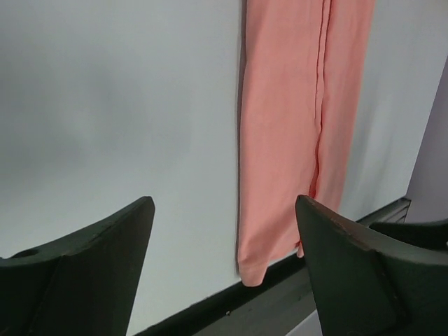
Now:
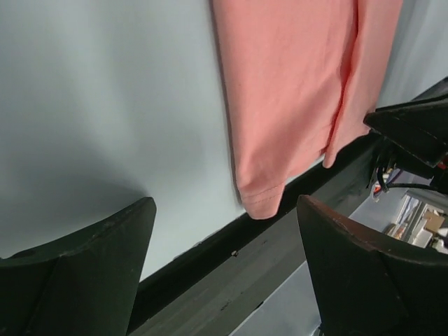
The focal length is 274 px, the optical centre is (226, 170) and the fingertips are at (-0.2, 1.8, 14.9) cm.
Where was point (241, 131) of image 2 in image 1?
[245, 224]
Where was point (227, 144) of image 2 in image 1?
[235, 231]
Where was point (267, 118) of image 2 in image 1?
[260, 217]
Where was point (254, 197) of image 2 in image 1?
[248, 269]
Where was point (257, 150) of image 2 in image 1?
[252, 237]
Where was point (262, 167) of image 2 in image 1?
[255, 250]
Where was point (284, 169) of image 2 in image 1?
[269, 253]
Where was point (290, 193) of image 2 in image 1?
[272, 274]
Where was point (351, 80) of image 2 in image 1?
[316, 197]
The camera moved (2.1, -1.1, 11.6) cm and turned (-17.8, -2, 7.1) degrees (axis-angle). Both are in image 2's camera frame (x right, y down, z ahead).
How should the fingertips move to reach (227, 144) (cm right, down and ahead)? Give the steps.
Same point in image 1: (235, 231)
Lens distortion: small
With the camera's turn undone = (235, 231) rotated by (17.8, 2, -7.1) degrees = (246, 143)
Shift in x = 246 - 227 = 19 px
Pixels from centre = 246 - 226 = 20 px
Depth = (focal length × move right - pixels from centre × move ahead) / shift = (274 × 2.1 - 20 × 11.6) / 19 = (575.4 - 232) / 19 = 343.4 / 19 = 18.1 cm
Right of the camera = (x - centre x) × depth / focal length = (227 - 226) × 18.1 / 274 = 0.1 cm
Down from the camera = (y - centre y) × depth / focal length = (144 - 170) × 18.1 / 274 = -1.7 cm
Offset = (right, down, depth) - fingertips = (0.1, -1.7, 18.1) - (-0.2, 1.8, 14.9) = (0.3, -3.5, 3.2) cm
Would closing now pinch that exact spot? no
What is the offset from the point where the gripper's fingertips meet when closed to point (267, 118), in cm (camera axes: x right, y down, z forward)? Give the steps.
Same point in image 1: (260, 217)
Lens distortion: small
With the camera's turn undone = (260, 217) rotated by (17.8, 2, -7.1) degrees = (270, 126)
Shift in y = 126 - 118 = 8 px, too small to triangulate
Depth by eye ≈ 19.0 cm
Right of the camera = (x - centre x) × depth / focal length = (267 - 226) × 19.0 / 274 = 2.8 cm
Down from the camera = (y - centre y) × depth / focal length = (118 - 170) × 19.0 / 274 = -3.6 cm
Offset = (right, down, depth) - fingertips = (2.8, -3.6, 19.0) - (-0.2, 1.8, 14.9) = (3.0, -5.4, 4.1) cm
Would closing now pinch that exact spot? no
